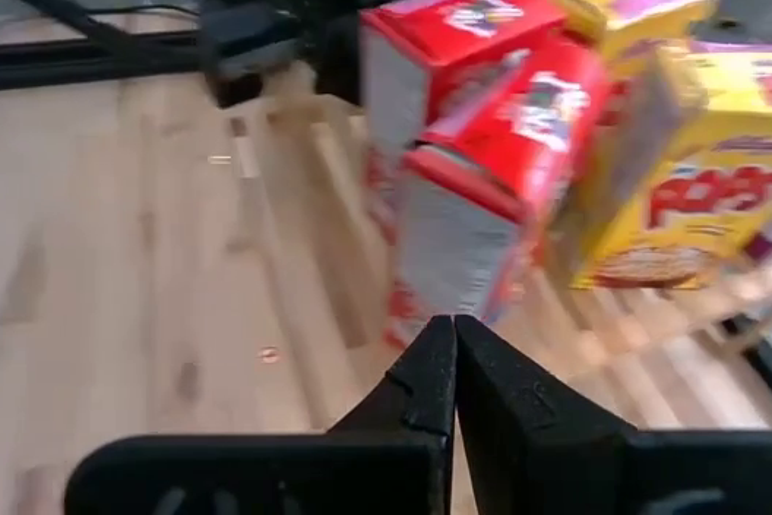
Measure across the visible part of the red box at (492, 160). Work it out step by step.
True size ≈ 13.0 cm
Endpoints: (404, 344), (551, 39)
Apparent size = sqrt((551 - 404)^2 + (344 - 39)^2) = 339 px
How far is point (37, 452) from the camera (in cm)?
34.2
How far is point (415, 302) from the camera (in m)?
0.182
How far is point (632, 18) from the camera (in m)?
0.197
